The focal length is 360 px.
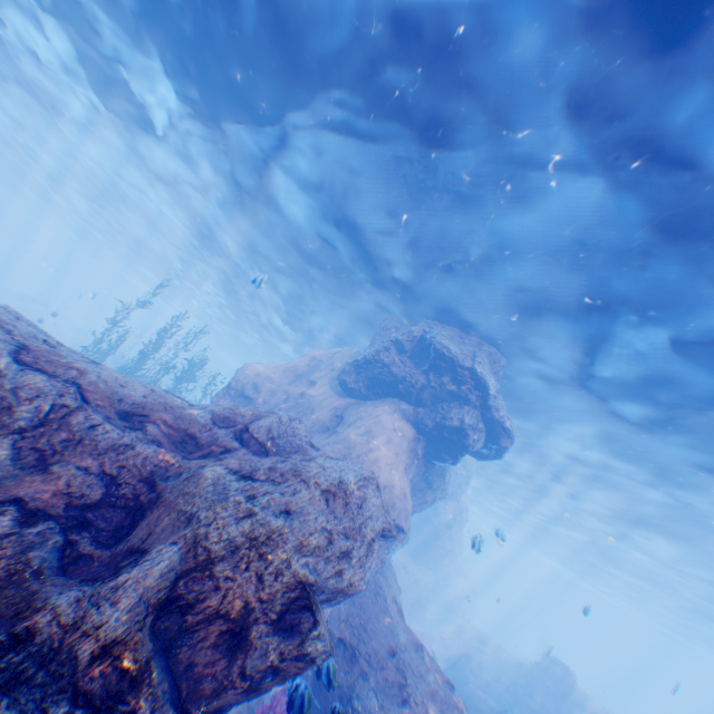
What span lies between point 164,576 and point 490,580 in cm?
6657

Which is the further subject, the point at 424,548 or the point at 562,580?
the point at 562,580

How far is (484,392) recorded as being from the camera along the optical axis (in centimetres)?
1276

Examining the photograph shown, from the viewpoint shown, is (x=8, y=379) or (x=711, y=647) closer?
(x=8, y=379)

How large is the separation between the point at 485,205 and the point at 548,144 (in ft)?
6.97

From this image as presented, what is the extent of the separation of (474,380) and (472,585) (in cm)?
3213

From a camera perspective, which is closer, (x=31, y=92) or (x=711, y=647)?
(x=31, y=92)

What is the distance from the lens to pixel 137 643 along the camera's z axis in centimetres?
291

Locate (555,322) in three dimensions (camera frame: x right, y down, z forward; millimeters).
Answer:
(6375, -1095, 11492)

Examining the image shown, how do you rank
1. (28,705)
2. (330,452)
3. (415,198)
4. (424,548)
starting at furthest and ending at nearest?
(424,548)
(330,452)
(415,198)
(28,705)

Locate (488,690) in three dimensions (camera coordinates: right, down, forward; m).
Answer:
(7.15, 18.16, 19.47)

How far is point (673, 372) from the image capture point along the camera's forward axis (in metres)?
10.4

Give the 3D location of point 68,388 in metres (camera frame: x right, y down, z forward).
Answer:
(-3.77, 0.42, 4.67)

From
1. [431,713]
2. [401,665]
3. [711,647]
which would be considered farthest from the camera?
[711,647]

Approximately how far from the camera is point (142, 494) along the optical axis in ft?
13.9

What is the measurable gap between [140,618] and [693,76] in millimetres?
9854

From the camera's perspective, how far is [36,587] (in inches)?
109

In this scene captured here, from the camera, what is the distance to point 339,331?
2284 centimetres

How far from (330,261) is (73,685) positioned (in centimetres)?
1533

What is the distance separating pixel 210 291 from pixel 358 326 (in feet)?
62.0

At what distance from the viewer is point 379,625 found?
831cm

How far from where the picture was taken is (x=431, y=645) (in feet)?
76.8

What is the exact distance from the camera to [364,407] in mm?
13797
